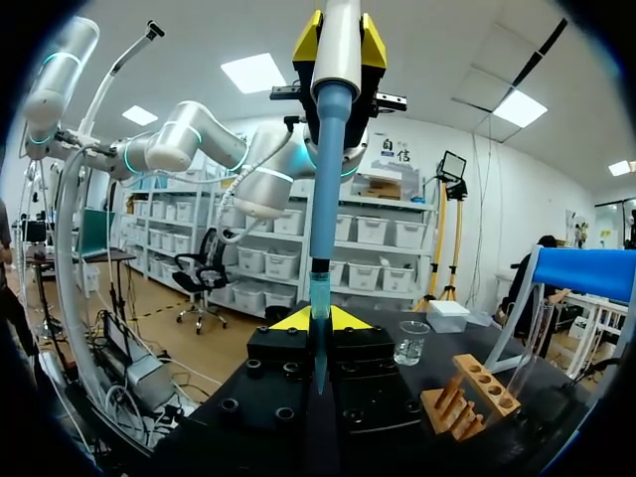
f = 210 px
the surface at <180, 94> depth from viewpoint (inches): 76.2
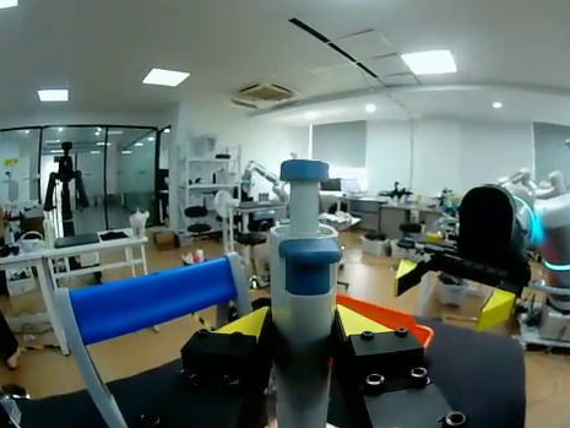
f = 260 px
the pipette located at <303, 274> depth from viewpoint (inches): 3.3
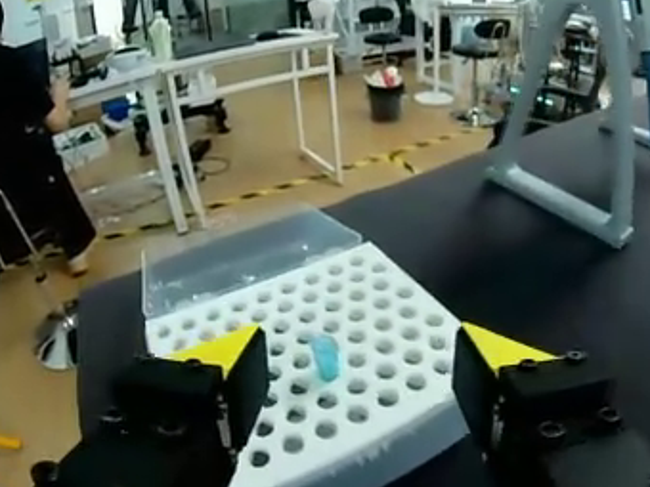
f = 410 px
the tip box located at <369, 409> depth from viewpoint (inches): 5.6
